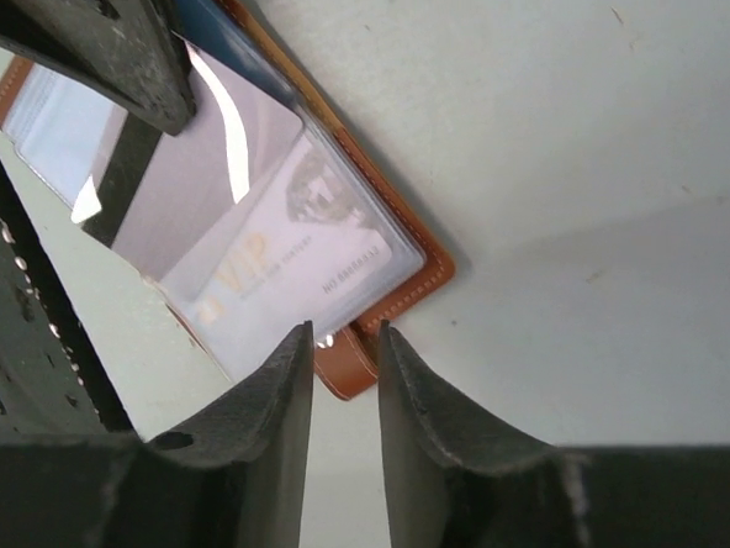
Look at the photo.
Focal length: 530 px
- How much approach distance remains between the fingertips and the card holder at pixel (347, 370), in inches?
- Roughly 0.4 inches
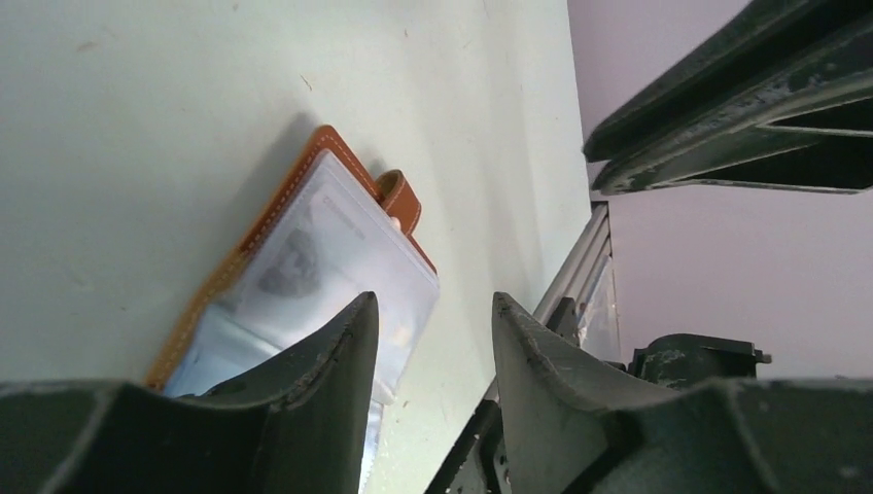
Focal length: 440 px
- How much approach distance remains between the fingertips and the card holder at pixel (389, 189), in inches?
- Roughly 2.5 inches
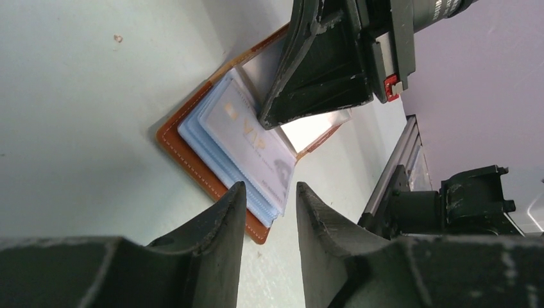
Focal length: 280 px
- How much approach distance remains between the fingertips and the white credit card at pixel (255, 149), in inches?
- Roughly 1.8 inches
